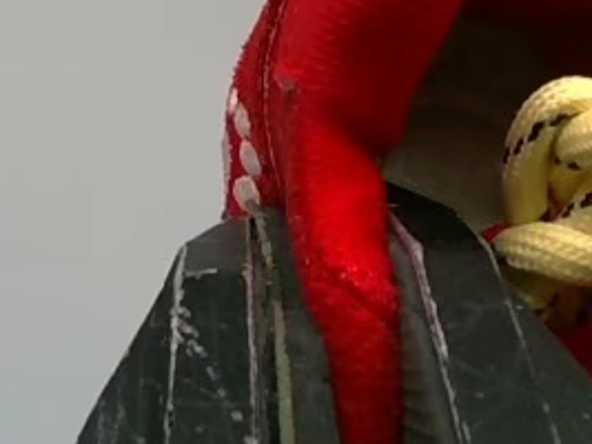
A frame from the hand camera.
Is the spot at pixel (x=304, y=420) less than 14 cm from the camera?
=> Yes.
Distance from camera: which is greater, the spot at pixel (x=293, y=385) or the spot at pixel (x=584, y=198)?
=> The spot at pixel (x=584, y=198).
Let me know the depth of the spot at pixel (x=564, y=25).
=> 9.3 cm.
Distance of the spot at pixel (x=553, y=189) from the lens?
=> 8.8 cm.
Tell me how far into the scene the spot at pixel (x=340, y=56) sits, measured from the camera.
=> 7.8 cm.
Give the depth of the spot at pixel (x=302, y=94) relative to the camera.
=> 7.9 cm.
